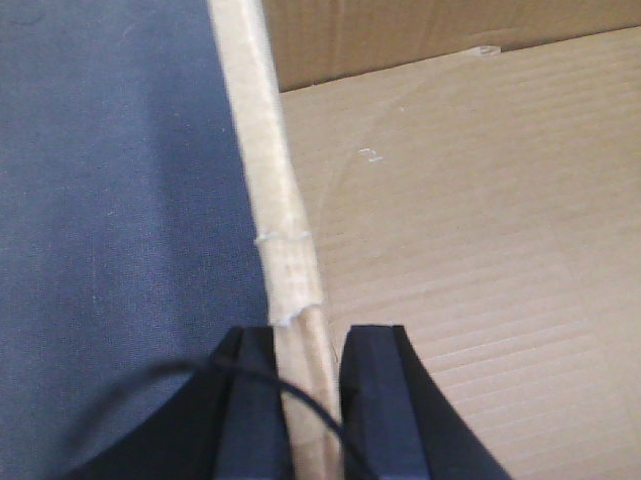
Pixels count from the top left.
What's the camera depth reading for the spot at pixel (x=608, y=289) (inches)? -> about 11 inches
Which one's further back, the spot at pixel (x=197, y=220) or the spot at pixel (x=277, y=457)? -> the spot at pixel (x=197, y=220)
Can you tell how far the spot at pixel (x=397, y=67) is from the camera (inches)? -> about 13 inches
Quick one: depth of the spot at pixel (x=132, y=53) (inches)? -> about 20 inches
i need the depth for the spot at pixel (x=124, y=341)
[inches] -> about 16 inches
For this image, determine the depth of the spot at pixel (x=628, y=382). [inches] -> about 11 inches
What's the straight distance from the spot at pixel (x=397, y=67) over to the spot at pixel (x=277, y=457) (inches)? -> about 11 inches
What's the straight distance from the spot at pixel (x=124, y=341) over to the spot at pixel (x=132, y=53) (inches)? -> about 12 inches
